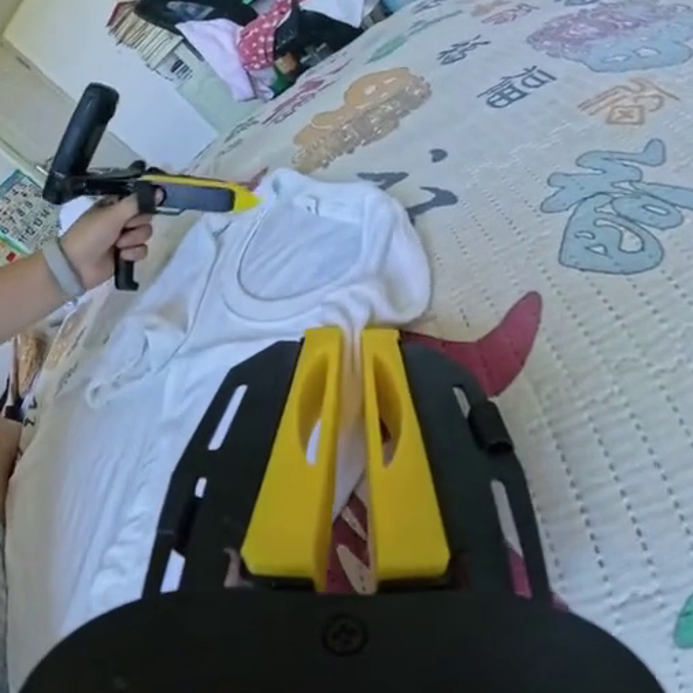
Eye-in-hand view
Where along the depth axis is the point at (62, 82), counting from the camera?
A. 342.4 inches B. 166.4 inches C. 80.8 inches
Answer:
C. 80.8 inches
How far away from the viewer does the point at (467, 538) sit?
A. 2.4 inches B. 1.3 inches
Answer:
A. 2.4 inches
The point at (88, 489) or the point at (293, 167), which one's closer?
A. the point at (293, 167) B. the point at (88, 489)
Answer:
B. the point at (88, 489)
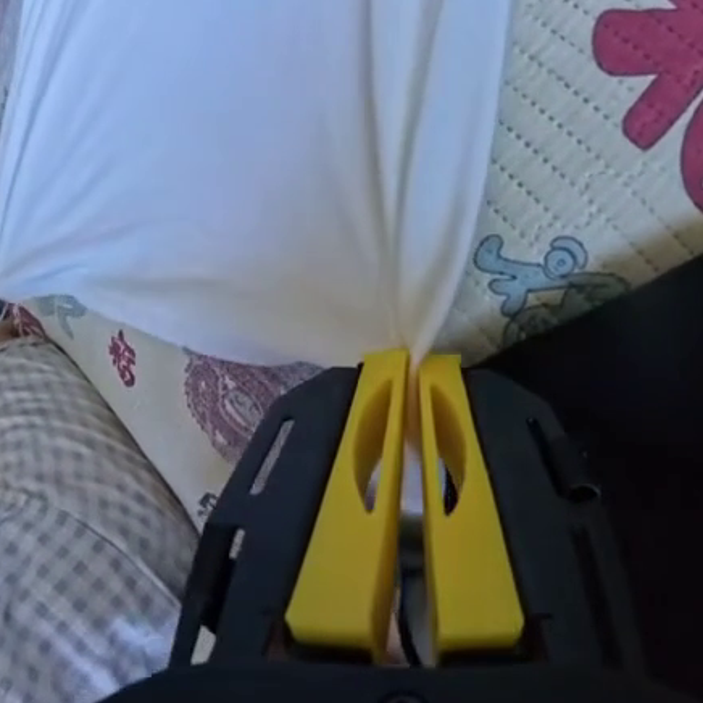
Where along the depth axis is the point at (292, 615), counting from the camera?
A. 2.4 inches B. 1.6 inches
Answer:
A. 2.4 inches
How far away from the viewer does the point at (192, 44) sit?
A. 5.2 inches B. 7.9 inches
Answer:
B. 7.9 inches
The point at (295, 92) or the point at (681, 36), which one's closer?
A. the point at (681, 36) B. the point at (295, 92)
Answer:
A. the point at (681, 36)
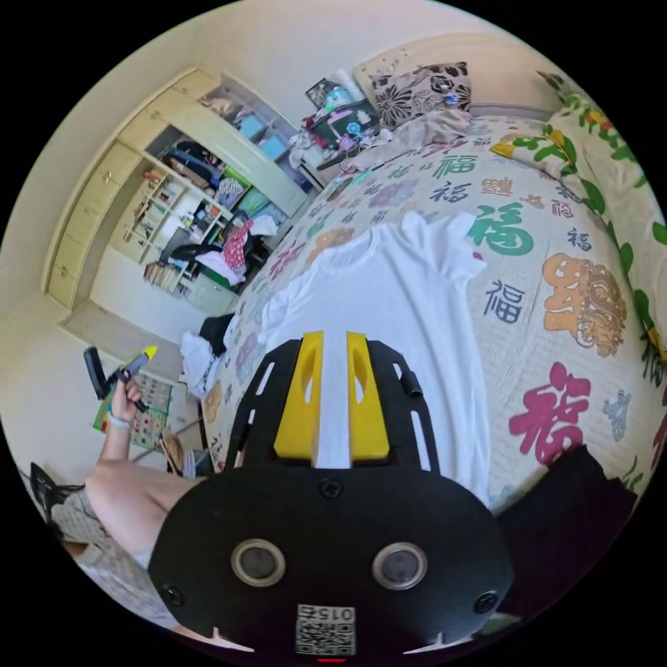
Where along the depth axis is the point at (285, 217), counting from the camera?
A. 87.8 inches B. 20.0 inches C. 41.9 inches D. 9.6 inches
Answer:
A. 87.8 inches
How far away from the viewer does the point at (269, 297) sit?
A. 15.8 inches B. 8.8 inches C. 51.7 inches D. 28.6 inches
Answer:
D. 28.6 inches
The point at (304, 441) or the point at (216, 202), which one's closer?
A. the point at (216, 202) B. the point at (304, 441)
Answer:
B. the point at (304, 441)
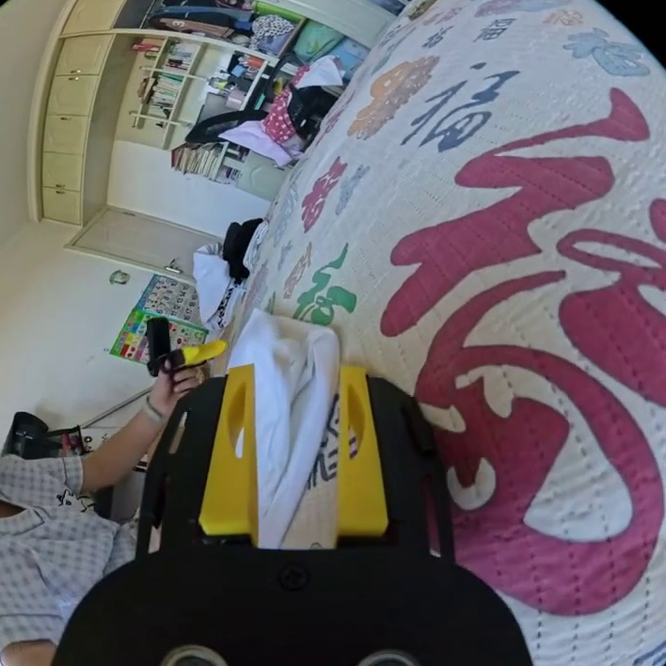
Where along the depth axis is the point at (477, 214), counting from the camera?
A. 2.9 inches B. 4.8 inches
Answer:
B. 4.8 inches
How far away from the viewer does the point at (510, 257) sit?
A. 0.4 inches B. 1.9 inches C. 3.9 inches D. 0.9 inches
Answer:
C. 3.9 inches
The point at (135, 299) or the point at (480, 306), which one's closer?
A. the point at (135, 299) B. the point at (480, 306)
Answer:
B. the point at (480, 306)
